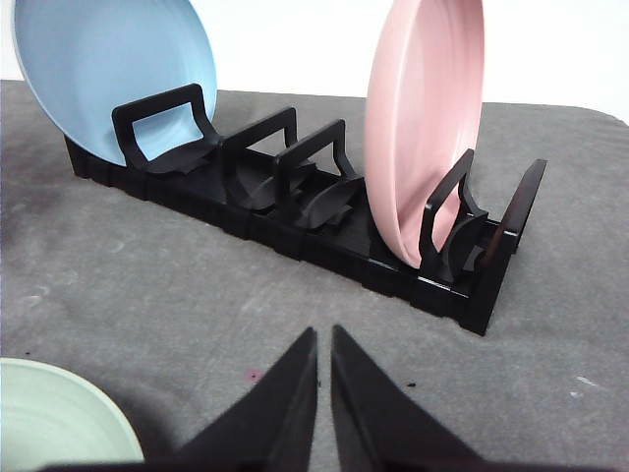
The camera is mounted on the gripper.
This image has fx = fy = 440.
Question: From this vantage point, how far off is the black dish rack near (296, 221)? Use centimeters. Format: JSON
Answer: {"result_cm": 33.8}

Question: Say which is more distant from the camera: the upright pink plate or pixel (419, 272). Format: JSON
Answer: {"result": "upright pink plate"}

Question: Tell me how far into the scene the upright blue plate sits, measured from the camera. Use centimeters. Format: JSON
Answer: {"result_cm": 41.5}

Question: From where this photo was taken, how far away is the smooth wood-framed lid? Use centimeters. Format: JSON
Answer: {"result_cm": null}

